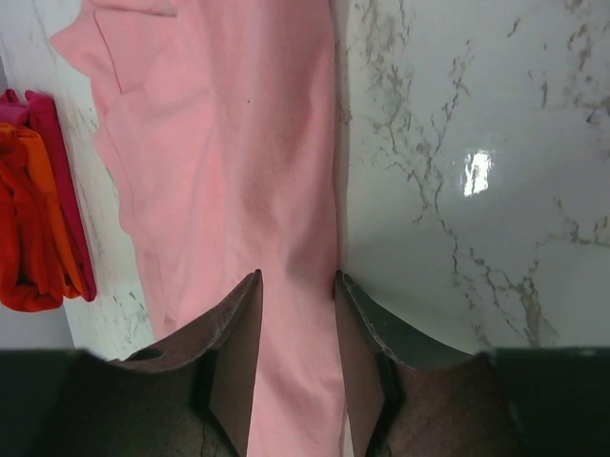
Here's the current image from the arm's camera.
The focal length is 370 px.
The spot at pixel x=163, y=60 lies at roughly 19.7 centimetres from the camera.
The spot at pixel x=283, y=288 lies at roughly 16.1 centimetres from the camera.
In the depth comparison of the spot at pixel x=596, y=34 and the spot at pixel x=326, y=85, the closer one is the spot at pixel x=596, y=34.
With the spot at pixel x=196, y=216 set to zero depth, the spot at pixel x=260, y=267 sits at -3.3 centimetres.
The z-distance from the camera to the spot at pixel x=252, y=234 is 16.2 centimetres.
